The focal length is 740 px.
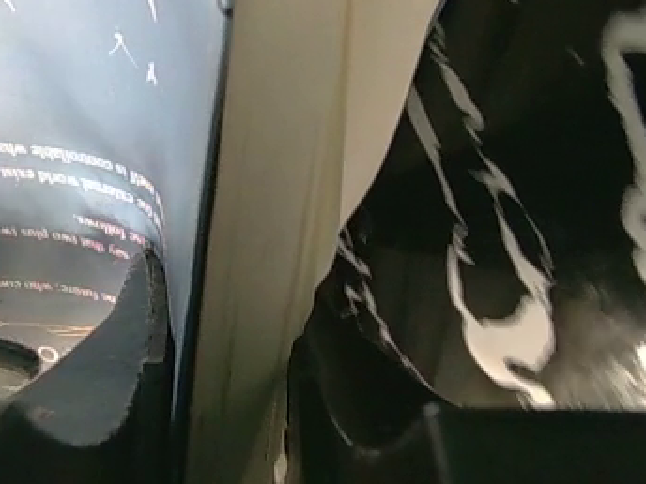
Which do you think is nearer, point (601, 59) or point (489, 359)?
point (601, 59)

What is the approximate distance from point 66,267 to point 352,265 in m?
0.065

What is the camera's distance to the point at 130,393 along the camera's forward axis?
0.078m

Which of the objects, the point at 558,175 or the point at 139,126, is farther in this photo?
the point at 139,126

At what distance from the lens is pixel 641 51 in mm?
82

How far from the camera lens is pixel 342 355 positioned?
94mm

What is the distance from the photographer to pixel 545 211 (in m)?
0.106

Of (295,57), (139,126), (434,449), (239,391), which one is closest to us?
(434,449)

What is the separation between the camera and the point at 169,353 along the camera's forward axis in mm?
94

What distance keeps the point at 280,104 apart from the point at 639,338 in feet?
0.199

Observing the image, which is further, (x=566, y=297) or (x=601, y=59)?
(x=566, y=297)

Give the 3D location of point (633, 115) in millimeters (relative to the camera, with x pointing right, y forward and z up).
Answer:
(35, 87, 15)

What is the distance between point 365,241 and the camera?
14.4 cm

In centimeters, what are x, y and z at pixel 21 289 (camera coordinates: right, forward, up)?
(-7.3, 17.3, -1.2)

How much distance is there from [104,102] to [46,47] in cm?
1.4

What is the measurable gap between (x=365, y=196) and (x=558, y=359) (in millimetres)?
42

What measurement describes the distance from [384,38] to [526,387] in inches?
2.66

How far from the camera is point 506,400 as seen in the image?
0.458ft

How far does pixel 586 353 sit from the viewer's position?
117mm

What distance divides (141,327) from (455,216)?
52mm

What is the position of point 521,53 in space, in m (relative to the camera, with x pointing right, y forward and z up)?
(0.025, 0.093, 0.024)

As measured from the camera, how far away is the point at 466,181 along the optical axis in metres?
0.114

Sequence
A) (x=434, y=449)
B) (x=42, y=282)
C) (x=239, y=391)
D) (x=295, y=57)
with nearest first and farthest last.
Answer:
(x=434, y=449), (x=295, y=57), (x=239, y=391), (x=42, y=282)
